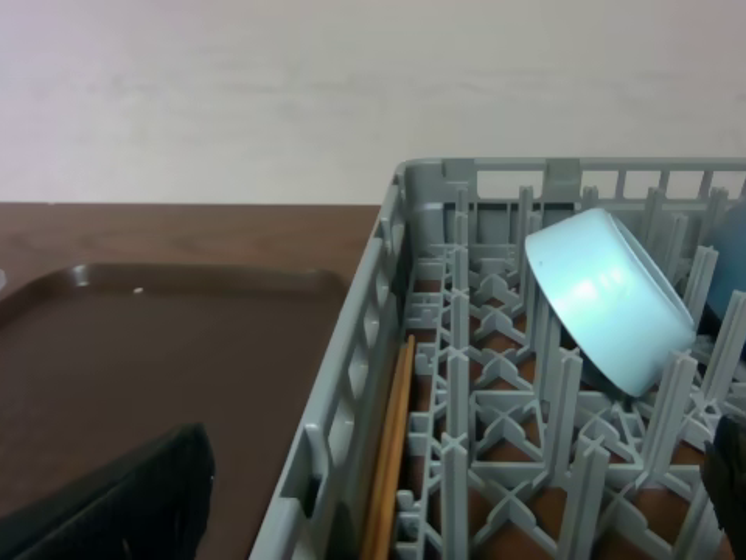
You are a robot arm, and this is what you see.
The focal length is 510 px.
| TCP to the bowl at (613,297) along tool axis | 0.166 m |
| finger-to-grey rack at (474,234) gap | 0.383 m |
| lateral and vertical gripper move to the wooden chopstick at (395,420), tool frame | left: 0.033 m and down: 0.127 m |
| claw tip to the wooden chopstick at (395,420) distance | 0.208 m |
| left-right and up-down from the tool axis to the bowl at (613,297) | right: 0.085 m and down: 0.049 m |
